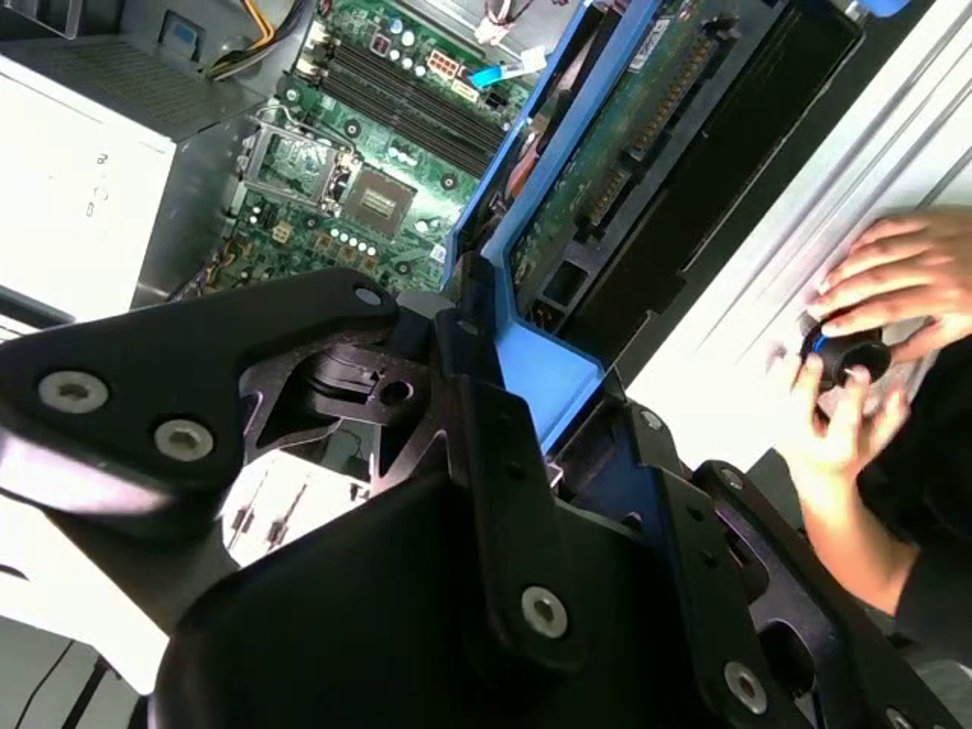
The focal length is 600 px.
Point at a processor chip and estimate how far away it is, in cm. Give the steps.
Position in the image: (380, 201)
Edges: (351, 188), (405, 215)
Span in pixels = √((405 - 351)² + (215 - 188)²) = 60 px
Real span ≈ 4.3 cm
Depth = focal length × real span / span in pixels = 600 × 4.3 / 60 = 43.0 cm
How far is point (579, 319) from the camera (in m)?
0.14
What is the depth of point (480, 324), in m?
0.12
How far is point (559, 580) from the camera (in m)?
0.07
